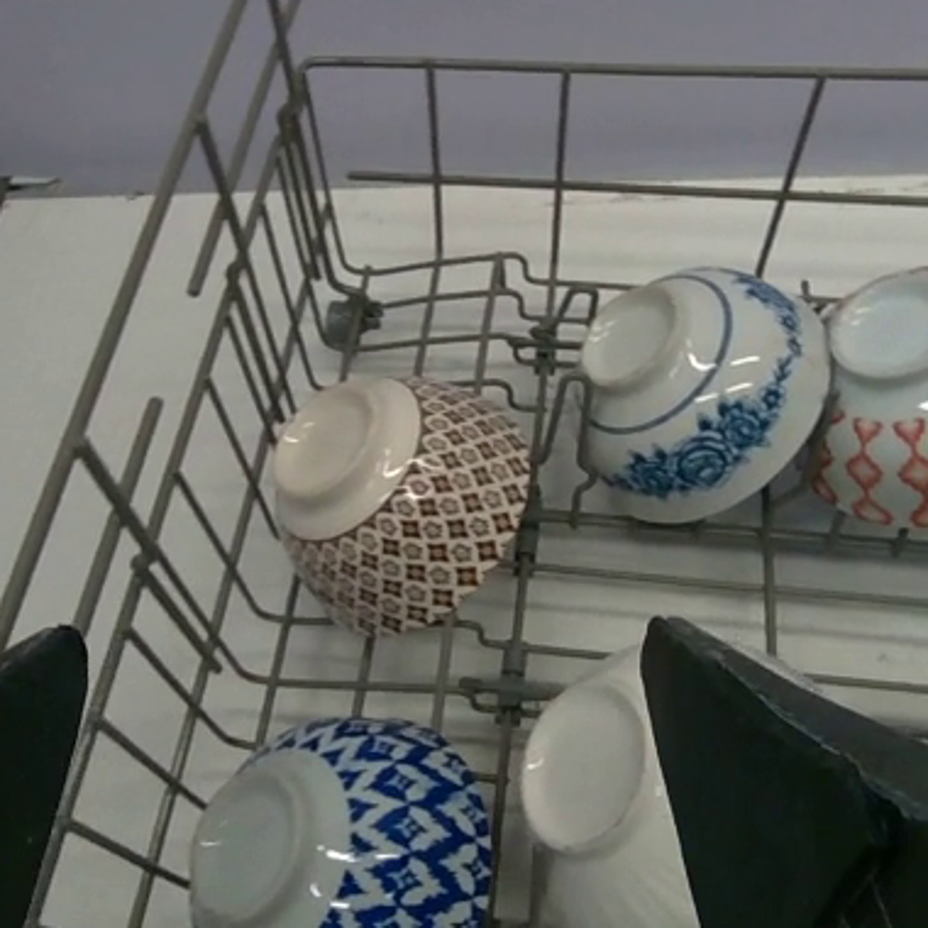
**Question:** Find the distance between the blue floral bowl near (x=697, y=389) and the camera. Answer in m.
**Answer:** Its depth is about 0.378 metres.

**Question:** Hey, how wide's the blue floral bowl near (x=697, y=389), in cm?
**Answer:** I'd estimate 9.4 centimetres.

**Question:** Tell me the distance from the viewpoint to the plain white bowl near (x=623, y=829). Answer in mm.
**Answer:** 287 millimetres, roughly.

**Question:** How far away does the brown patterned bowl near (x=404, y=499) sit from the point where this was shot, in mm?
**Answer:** I'd say 360 millimetres.

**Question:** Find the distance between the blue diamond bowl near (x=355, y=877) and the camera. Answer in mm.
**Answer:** I'd estimate 288 millimetres.

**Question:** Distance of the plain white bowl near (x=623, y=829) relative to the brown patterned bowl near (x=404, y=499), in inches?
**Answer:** Somewhere around 5.5 inches.

